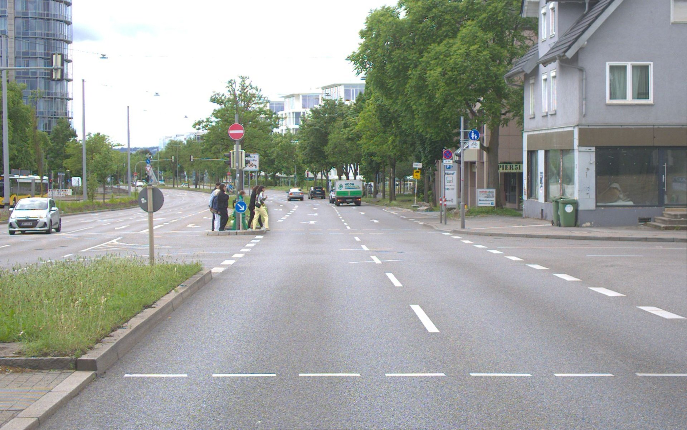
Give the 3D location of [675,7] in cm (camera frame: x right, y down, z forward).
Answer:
(1184, -715, 4350)

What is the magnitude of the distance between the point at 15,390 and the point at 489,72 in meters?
50.2

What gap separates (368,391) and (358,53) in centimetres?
5526

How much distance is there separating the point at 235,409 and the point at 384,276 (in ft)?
42.6

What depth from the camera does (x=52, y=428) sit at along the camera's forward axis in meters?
7.81

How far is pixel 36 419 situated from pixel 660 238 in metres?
30.8

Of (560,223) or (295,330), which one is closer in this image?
(295,330)

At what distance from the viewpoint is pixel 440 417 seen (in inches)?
329

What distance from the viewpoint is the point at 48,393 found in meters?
8.89

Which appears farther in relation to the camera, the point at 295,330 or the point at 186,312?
the point at 186,312

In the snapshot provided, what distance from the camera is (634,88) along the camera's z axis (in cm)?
4398

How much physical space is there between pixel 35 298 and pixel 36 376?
3.74m

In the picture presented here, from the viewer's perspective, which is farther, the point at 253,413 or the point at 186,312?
the point at 186,312

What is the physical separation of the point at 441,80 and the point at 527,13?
5.10 meters

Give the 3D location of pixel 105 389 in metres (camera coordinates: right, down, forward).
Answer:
(-1.82, 1.37, 9.46)

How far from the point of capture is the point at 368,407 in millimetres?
8703

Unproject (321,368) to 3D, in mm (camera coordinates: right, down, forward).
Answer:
(-169, 1351, 10541)

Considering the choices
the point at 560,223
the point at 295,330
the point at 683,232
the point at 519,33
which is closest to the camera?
the point at 295,330

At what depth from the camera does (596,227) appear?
4361 cm

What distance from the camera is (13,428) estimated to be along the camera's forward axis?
24.9 ft

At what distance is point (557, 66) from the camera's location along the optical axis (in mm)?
46990

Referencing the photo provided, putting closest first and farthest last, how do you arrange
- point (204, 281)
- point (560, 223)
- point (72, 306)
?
point (72, 306)
point (204, 281)
point (560, 223)

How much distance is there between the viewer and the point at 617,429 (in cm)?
808
